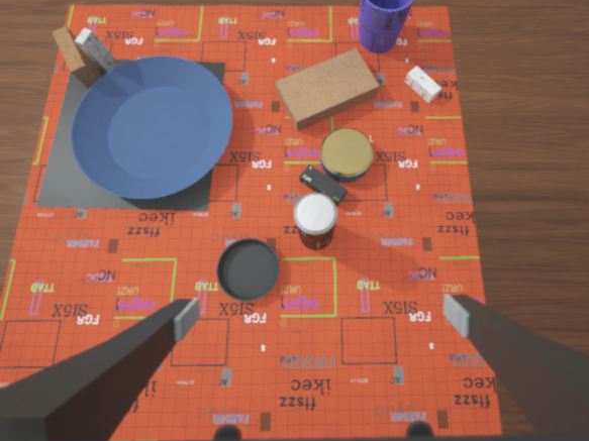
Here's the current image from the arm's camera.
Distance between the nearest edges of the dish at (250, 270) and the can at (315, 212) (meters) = 0.04 metres
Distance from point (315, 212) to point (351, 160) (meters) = 0.16 metres
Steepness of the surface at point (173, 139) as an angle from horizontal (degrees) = 0°
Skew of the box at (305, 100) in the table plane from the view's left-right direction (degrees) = 25°
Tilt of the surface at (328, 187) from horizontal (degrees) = 0°
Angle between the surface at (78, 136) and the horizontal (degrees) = 39°
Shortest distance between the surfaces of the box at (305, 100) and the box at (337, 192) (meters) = 0.07 metres
